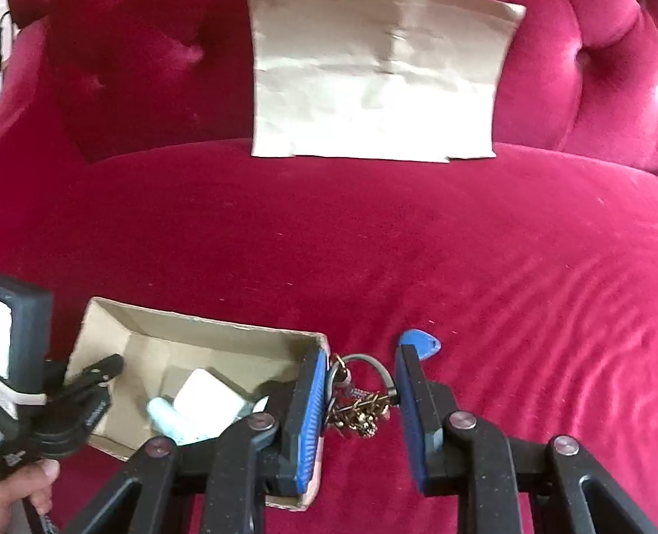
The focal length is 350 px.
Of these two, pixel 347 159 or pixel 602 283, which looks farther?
pixel 347 159

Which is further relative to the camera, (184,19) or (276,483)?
(184,19)

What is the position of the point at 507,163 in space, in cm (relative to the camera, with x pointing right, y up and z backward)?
(22.6, 13.4, -38.5)

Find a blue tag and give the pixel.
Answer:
(420,344)

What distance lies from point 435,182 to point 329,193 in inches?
4.78

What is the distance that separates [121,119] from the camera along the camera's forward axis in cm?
45.5

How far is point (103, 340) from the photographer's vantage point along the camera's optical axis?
0.861ft

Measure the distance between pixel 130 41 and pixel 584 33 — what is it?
63.2 centimetres

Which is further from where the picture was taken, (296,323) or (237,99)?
(237,99)

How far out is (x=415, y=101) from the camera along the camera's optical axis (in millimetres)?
388

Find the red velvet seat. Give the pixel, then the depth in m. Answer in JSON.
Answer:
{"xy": [536, 298], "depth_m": 0.289}

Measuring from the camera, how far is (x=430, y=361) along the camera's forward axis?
274 millimetres

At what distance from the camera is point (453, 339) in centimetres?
28.0

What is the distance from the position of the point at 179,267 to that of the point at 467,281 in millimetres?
294

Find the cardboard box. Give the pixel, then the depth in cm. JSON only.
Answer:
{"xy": [188, 329], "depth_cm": 25.8}

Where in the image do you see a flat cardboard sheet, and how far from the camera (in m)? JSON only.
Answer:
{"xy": [379, 68], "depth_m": 0.367}

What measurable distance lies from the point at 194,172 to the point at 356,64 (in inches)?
9.85

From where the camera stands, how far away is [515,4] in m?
0.254

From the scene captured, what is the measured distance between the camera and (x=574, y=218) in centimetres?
33.1

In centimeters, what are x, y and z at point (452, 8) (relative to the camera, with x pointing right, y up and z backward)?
(12.6, 28.3, -28.0)

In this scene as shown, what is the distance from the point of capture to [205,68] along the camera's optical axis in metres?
0.396
